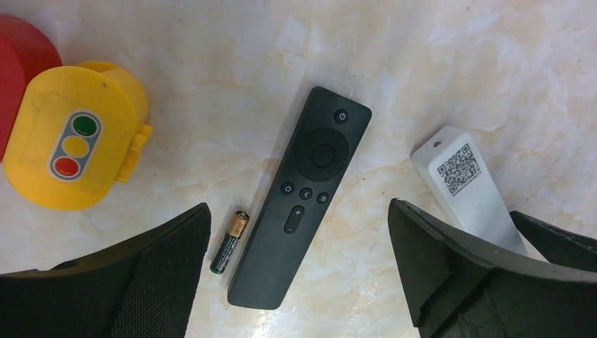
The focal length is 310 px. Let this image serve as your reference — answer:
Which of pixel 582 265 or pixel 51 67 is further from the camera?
pixel 582 265

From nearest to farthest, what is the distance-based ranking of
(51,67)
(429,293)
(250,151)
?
(429,293), (51,67), (250,151)

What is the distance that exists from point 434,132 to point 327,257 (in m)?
0.115

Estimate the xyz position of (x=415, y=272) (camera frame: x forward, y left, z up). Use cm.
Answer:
(11.6, -4.3, -4.0)

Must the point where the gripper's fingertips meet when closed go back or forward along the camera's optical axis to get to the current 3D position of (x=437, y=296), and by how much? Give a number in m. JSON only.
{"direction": "back", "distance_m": 0.051}

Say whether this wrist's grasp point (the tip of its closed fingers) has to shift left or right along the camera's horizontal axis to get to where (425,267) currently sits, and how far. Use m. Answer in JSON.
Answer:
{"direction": "right", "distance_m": 0.043}

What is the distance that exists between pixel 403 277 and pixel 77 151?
0.478ft

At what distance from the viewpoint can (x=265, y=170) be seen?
0.183 meters

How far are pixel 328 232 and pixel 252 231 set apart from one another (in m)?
0.055

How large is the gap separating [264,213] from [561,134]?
241 millimetres

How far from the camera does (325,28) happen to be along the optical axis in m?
0.161

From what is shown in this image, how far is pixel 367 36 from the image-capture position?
169 mm

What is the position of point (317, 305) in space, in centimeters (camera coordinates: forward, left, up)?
(23.8, -1.1, -10.8)

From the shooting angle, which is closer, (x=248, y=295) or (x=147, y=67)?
(x=147, y=67)

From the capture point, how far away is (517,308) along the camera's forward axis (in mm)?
63

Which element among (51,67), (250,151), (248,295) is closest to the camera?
(51,67)

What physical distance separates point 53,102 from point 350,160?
14.2 cm

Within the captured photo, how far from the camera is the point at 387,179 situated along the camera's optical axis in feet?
0.687

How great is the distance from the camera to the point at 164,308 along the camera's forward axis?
9.6 cm

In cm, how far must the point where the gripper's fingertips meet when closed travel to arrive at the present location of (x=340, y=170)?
4.3

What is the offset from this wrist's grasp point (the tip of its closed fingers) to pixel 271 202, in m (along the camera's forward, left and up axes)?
(0.030, 0.019, 0.000)

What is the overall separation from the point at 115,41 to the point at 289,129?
0.095m

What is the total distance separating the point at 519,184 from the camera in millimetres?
247

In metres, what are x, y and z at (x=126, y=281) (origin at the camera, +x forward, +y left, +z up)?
(0.074, 0.044, -0.028)

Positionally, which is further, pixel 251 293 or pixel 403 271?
pixel 251 293

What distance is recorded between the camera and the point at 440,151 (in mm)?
193

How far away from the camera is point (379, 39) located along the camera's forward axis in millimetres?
171
